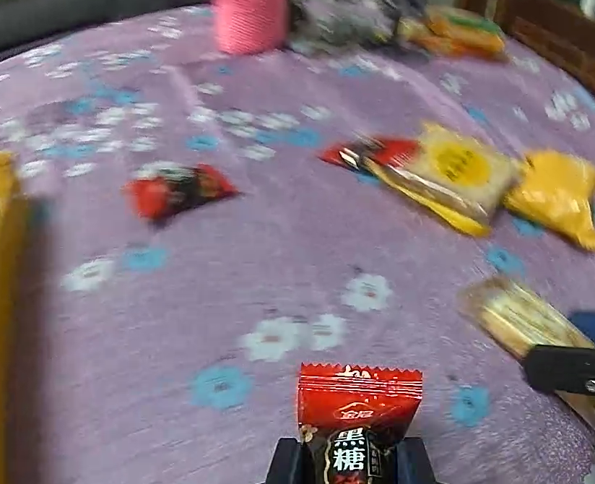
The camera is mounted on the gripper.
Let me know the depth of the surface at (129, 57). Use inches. Approx. 19.8 inches.
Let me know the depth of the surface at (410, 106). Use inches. Approx. 14.8 inches.
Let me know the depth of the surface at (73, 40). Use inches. Approx. 23.2 inches.
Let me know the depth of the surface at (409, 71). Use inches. Approx. 16.8 inches.
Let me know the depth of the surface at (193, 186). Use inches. Approx. 10.0 inches.
